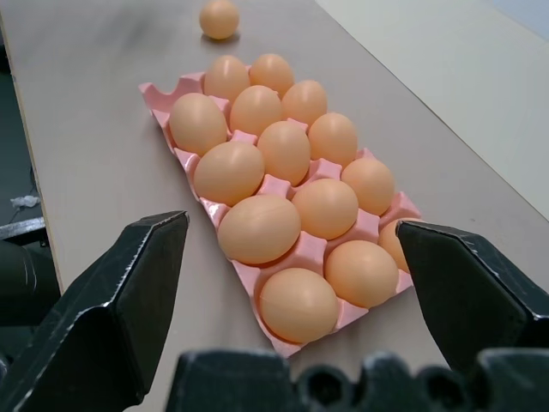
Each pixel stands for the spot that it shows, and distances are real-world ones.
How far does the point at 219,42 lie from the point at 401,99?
21.6 centimetres

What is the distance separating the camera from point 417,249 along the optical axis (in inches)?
3.61

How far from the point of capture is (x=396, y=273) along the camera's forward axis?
7.55 inches

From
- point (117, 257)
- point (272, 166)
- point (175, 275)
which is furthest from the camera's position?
point (272, 166)

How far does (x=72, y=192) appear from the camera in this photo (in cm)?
23.4

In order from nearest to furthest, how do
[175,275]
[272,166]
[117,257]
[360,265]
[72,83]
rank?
[117,257] < [175,275] < [360,265] < [272,166] < [72,83]

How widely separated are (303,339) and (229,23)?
0.332 m

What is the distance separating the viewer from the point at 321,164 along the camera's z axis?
0.239 m

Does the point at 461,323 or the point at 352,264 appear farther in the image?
the point at 352,264

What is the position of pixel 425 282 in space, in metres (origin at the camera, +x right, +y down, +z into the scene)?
(0.040, 0.020, 0.087)

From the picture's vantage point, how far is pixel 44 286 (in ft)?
1.406

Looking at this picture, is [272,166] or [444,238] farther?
[272,166]

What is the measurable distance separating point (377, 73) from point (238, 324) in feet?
1.114

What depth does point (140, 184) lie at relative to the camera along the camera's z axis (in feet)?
0.815

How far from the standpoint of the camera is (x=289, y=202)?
0.650 ft

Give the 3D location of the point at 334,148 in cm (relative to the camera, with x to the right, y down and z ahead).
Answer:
(4.6, -4.2, 24.7)

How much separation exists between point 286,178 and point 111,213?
12.1 cm

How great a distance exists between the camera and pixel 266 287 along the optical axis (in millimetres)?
182

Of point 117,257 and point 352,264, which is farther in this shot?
point 352,264

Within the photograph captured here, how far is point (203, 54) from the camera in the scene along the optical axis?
1.205 ft

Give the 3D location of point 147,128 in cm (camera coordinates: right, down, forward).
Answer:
(-10.4, -6.5, 28.4)

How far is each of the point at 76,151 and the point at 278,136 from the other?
15.6 centimetres

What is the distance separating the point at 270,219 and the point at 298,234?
0.020m
